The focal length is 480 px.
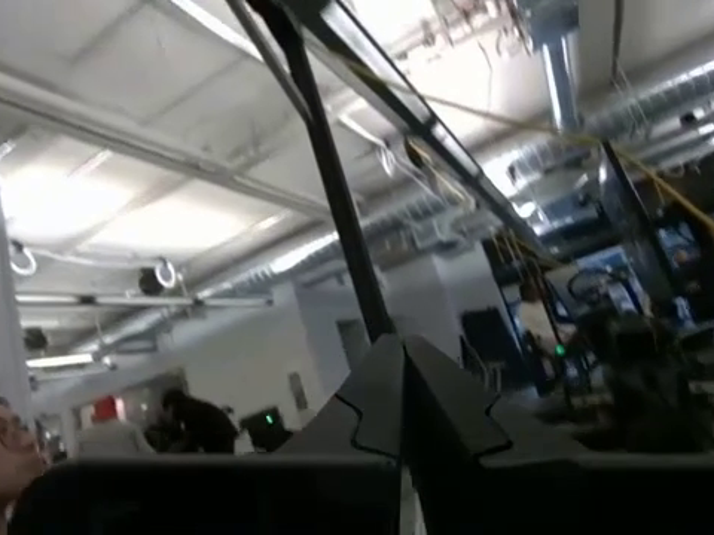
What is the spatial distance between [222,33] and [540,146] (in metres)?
3.028

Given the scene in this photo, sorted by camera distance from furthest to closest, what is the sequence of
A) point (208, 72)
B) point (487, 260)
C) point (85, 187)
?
1. point (487, 260)
2. point (85, 187)
3. point (208, 72)

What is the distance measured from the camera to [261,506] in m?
0.036

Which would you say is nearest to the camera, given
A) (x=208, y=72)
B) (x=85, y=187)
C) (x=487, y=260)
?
(x=208, y=72)

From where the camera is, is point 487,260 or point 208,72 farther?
point 487,260

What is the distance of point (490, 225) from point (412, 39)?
8.561ft

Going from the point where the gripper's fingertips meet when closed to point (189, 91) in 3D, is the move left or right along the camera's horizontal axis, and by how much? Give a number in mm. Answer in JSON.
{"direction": "left", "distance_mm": 1121}

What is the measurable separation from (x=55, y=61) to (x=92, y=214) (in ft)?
5.281

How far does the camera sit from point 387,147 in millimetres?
4344

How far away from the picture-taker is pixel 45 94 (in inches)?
109.40

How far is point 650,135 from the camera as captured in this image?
4.627 meters

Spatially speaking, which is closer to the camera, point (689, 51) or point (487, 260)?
point (689, 51)

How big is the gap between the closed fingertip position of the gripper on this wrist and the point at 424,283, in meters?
5.373

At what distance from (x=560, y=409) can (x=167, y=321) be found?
5.144 meters

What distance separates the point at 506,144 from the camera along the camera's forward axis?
4437mm

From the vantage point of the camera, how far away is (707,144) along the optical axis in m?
4.609

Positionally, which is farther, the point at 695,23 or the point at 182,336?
the point at 182,336

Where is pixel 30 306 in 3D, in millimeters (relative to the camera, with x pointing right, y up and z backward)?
(-2982, -361, -4411)

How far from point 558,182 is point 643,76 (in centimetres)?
119.6

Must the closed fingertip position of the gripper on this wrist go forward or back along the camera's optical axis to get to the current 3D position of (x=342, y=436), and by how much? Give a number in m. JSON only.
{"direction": "back", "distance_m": 0.047}

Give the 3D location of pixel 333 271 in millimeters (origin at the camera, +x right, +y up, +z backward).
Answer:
(-278, -48, -5900)

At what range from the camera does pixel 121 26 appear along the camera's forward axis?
2630mm

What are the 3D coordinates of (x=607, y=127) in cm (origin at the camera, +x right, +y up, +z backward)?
(231.6, 129.7, -440.5)

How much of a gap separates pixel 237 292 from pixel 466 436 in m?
5.879

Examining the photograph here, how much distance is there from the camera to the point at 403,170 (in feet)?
15.224

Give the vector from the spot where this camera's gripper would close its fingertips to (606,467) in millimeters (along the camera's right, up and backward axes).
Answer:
(6, 5, 74)

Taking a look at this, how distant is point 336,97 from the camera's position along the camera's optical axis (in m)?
3.604
